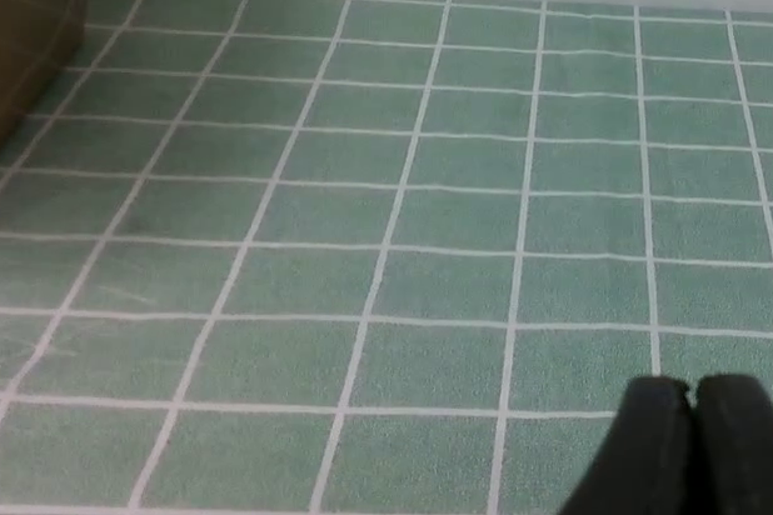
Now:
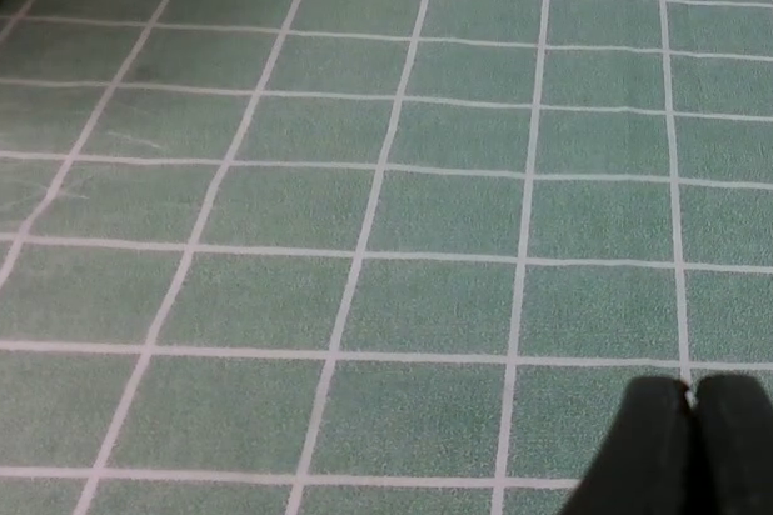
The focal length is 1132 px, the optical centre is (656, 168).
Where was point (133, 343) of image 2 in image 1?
[116, 505]
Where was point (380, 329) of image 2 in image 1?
[361, 489]
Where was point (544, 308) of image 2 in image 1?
[524, 463]
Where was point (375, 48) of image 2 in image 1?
[363, 196]
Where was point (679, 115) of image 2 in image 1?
[659, 261]
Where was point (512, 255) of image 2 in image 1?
[493, 408]
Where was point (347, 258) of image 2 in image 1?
[329, 414]
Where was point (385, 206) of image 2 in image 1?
[369, 359]
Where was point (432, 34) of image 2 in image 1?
[418, 181]
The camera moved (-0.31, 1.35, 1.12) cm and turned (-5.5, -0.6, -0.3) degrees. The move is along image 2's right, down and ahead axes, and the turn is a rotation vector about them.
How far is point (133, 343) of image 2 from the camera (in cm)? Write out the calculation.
Same point in image 1: (116, 505)
Lens distortion: small
Corrected for the turn = (116, 505) rotated by (5.5, 0.6, 0.3) degrees = (141, 386)
Parallax in y = 386 − 343 = 43 px
Pixels from centre = 386 − 168 = 218 px
Depth = (focal length × move down − pixels from centre × move ahead) ÷ parallax = (1132 × 1.35 − 218 × 1.12) ÷ 43 = (1528.2 − 244.16) ÷ 43 = 1284.04 ÷ 43 = 29.9 cm
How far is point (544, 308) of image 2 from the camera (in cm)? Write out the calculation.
Same point in image 1: (524, 463)
Lens distortion: small
Corrected for the turn = (524, 463) rotated by (5.5, 0.6, 0.3) degrees = (537, 349)
Parallax in y = 349 − 308 = 41 px
Pixels from centre = 349 − 168 = 181 px
Depth = (focal length × move down − pixels from centre × move ahead) ÷ parallax = (1132 × 1.35 − 181 × 1.12) ÷ 41 = (1528.2 − 202.72) ÷ 41 = 1325.48 ÷ 41 = 32.3 cm
